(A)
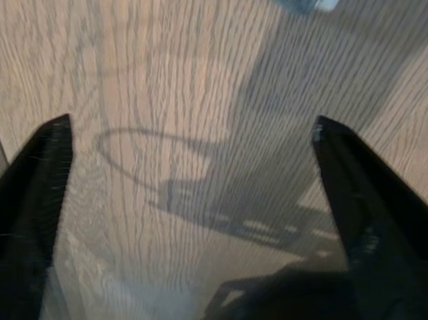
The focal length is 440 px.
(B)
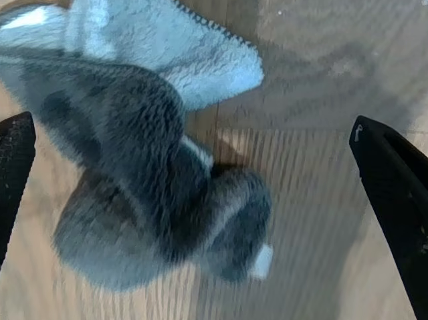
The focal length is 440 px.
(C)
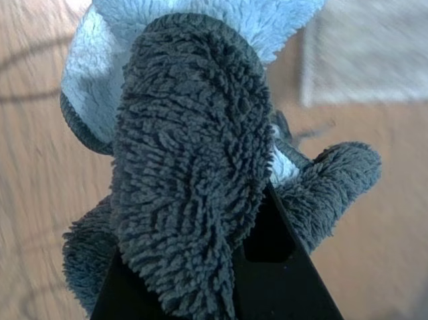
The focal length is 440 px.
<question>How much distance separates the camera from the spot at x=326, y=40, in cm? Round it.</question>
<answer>39 cm or so.</answer>
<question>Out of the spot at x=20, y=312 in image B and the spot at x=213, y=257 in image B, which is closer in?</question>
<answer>the spot at x=213, y=257 in image B</answer>
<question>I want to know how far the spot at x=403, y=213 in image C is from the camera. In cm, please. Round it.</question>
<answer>It's 49 cm away.</answer>
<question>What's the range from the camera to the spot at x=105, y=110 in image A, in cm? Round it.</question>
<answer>Approximately 40 cm.</answer>
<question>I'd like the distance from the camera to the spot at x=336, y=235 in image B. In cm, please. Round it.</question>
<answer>It's 27 cm away.</answer>
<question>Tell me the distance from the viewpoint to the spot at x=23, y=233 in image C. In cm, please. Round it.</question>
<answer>It's about 43 cm away.</answer>
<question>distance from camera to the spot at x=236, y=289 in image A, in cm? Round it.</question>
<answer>66 cm from the camera.</answer>
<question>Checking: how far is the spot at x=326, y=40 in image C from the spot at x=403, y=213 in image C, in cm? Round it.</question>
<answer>That's roughly 22 cm.</answer>
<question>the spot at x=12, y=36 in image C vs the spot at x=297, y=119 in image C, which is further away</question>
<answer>The spot at x=297, y=119 in image C is more distant.</answer>
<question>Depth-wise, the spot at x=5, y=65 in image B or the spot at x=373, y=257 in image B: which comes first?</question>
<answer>The spot at x=5, y=65 in image B, it seems.</answer>
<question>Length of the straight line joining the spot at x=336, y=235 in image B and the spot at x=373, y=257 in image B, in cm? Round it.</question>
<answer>Just about 3 cm.</answer>
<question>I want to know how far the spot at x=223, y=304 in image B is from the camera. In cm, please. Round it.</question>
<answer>Around 31 cm.</answer>
